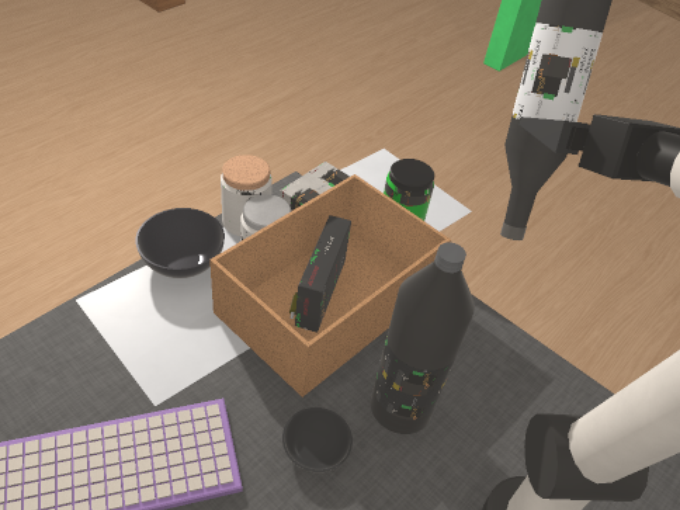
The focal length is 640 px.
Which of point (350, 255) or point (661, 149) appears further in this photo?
point (350, 255)

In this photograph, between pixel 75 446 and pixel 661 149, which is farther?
pixel 75 446

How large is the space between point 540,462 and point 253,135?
2.295m

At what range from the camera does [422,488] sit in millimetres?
826

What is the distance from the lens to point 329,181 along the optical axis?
3.679 ft

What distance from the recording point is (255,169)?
104.5cm

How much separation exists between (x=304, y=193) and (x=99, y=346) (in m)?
0.414

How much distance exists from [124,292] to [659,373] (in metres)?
0.764

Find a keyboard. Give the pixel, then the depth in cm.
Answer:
(106,472), 77.8 cm

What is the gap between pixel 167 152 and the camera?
2622 mm

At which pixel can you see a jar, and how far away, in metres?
[242, 187], 1.022 metres

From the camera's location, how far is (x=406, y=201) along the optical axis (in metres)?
1.052

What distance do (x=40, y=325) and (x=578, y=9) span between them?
2.722ft

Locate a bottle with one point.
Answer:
(422, 342)

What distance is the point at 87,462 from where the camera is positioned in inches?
30.88

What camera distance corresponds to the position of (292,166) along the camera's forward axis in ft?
8.659

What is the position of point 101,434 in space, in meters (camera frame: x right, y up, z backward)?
(-0.307, -0.231, -0.812)

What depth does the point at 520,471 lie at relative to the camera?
85.7 cm

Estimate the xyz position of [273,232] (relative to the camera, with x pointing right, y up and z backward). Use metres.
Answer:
(-0.102, 0.034, -0.969)

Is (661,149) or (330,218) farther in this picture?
(330,218)
